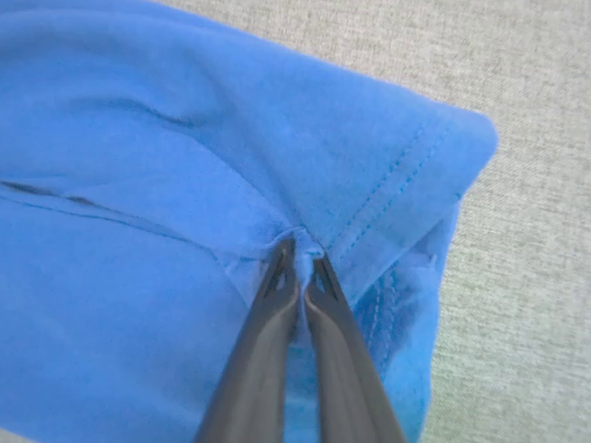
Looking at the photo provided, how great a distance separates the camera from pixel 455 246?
0.106m

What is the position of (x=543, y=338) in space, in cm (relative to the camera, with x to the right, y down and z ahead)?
(7.9, 3.8, 10.4)

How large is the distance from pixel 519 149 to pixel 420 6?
2.46 inches

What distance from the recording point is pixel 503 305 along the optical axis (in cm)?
10.4

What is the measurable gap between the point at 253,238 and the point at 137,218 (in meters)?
0.037

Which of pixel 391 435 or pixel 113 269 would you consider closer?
pixel 391 435

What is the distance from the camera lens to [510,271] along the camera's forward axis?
0.105 metres

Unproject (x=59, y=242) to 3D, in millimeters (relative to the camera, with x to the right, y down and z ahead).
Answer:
(-75, 7, 100)

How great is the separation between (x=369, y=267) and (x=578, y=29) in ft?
0.404

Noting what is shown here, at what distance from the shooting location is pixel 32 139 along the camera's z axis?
0.098 meters

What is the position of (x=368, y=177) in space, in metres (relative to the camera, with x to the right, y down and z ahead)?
(0.020, -0.012, 0.090)

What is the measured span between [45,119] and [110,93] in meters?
0.023

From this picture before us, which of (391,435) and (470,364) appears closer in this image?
(391,435)

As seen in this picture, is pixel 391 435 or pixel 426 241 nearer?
pixel 391 435

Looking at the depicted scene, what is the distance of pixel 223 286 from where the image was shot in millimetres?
98

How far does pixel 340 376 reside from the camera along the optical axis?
0.062m

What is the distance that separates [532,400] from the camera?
0.335ft

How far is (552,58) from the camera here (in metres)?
0.116

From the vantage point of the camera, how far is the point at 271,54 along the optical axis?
92mm

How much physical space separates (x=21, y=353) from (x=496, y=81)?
0.182m

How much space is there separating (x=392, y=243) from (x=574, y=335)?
0.232 ft
